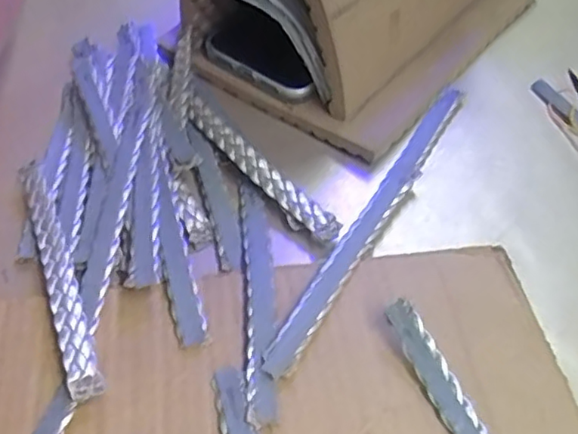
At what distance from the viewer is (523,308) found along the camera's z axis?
0.27 metres

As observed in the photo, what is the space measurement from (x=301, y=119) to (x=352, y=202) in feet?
0.19

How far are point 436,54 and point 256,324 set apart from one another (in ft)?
0.66

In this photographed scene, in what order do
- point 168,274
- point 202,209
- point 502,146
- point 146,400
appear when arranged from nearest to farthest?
point 146,400
point 168,274
point 202,209
point 502,146

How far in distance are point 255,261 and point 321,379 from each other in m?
0.06

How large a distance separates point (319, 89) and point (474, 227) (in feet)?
0.37

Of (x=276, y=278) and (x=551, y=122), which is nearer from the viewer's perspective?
(x=276, y=278)

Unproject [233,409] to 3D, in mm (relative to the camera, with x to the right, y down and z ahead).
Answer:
(-21, 73, 231)

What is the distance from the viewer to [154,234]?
271mm

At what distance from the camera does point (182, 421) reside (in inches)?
9.24

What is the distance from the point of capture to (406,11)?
0.33 metres

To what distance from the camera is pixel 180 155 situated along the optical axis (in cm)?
30.0

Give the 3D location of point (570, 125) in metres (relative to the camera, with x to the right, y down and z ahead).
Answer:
(0.159, -0.052, 0.347)

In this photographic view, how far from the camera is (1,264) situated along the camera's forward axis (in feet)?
0.93

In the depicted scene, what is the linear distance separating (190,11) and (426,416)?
9.89 inches

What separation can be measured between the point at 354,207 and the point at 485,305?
0.08 metres

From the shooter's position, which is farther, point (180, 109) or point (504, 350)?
point (180, 109)

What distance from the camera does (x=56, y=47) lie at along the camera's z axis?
0.38 m

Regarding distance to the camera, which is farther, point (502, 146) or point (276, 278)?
point (502, 146)

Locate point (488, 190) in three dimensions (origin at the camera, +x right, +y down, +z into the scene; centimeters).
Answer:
(10.3, -1.4, 31.8)

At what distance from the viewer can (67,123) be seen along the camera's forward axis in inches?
13.04

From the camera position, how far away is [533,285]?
11.01 inches

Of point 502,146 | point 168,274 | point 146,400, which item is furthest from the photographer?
point 502,146
